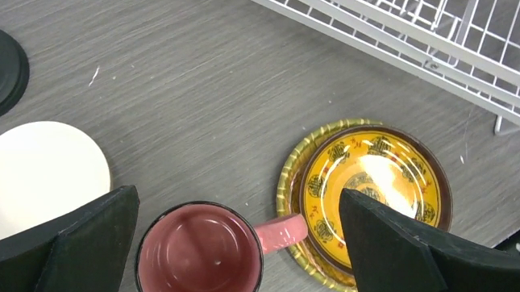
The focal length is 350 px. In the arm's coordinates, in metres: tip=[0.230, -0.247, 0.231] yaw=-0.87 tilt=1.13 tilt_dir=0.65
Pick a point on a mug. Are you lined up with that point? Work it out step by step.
Mug: at (201, 246)
Where the gripper would land if lowered vertically: (224, 218)
Gap right in the image ≈ -0.017 m
Gap up in the image ≈ -0.018 m
Image right, in the arm's axes = (cos(yaw), sin(yaw)) = (cos(-0.87), sin(-0.87)) = (0.645, -0.764)
Image up, in the arm's axes = (-sin(yaw), cos(yaw)) = (0.764, 0.645)
Move = gap right * image right + gap up * image up = -0.017 * (0.645, -0.764) + (-0.018) * (0.764, 0.645) = (-0.025, 0.001) m
Goal = tip + move = (0.230, -0.247) + (-0.025, 0.001) = (0.205, -0.246) m
Distance to move = sqrt((-0.025)^2 + 0.001^2) = 0.025 m
Lined up (within 0.02 m)? 0.025 >= 0.02, so no
